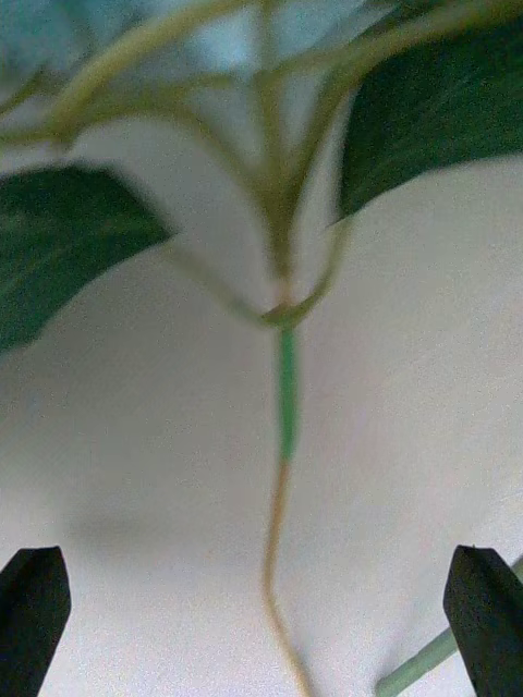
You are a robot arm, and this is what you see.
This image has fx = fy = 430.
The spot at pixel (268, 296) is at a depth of 95 millimeters.
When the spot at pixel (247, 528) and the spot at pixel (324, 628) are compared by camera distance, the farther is the spot at pixel (324, 628).
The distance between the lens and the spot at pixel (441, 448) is 119 millimeters.
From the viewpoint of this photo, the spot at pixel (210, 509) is 115 millimeters away.
